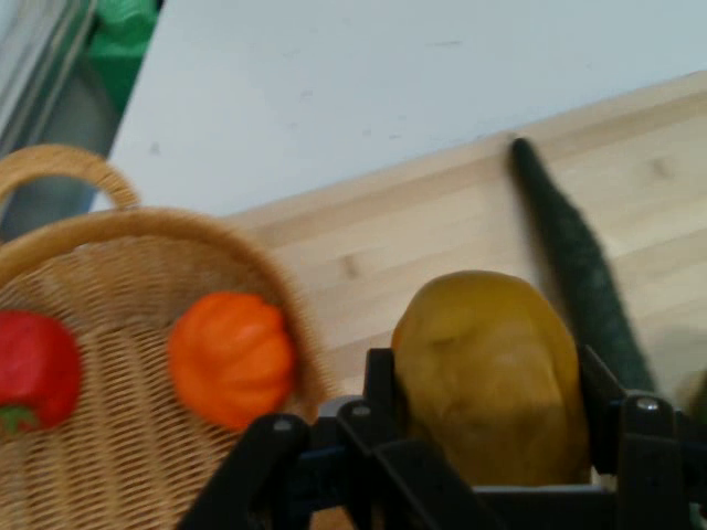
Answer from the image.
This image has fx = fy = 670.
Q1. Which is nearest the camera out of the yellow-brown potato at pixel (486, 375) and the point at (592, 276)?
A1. The yellow-brown potato at pixel (486, 375) is in front.

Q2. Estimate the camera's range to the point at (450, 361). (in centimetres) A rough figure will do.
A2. Depth: 16 cm.

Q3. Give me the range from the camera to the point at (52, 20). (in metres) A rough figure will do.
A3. Maybe 0.68 m.

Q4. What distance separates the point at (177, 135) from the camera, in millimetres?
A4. 605 mm from the camera.

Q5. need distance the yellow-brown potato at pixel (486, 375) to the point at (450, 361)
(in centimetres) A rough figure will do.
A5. I'd say 1 cm.

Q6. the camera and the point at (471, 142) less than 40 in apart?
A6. Yes

